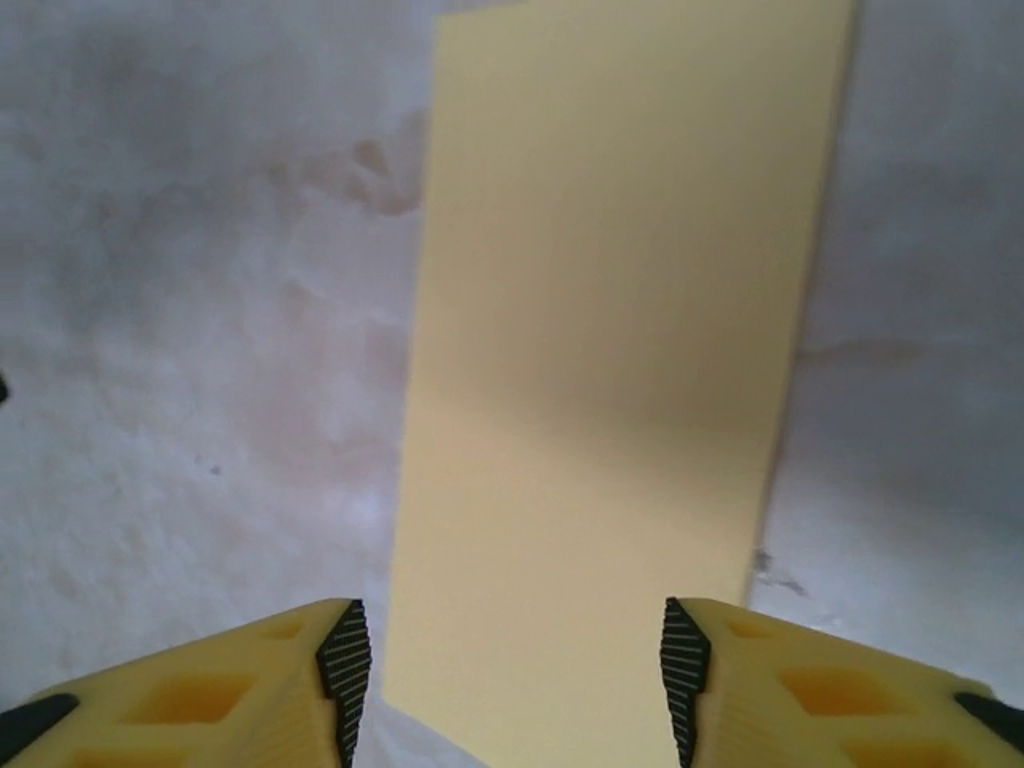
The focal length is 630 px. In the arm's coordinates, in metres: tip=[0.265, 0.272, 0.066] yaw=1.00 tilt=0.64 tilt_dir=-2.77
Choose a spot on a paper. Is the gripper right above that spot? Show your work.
Paper: pixel (631, 152)
Going straight down, the gripper lands at: (646, 526)
Offset right in the image ≈ -0.004 m
Offset up in the image ≈ 0.082 m
Image right, in the arm's axes = (cos(yaw), sin(yaw)) = (cos(1.00), sin(1.00)) = (0.540, 0.841)
Image up, in the arm's axes = (-sin(yaw), cos(yaw)) = (-0.841, 0.540)
Move = offset right * image right + offset up * image up = -0.004 * (0.540, 0.841) + 0.082 * (-0.841, 0.540) = (-0.071, 0.041) m
New position = tip + move = (0.265, 0.272) + (-0.071, 0.041) = (0.194, 0.313) m
Length of the move = sqrt((-0.071)^2 + 0.041^2) = 0.082 m
Lined up (within 0.02 m)? 0.082 >= 0.02, so no
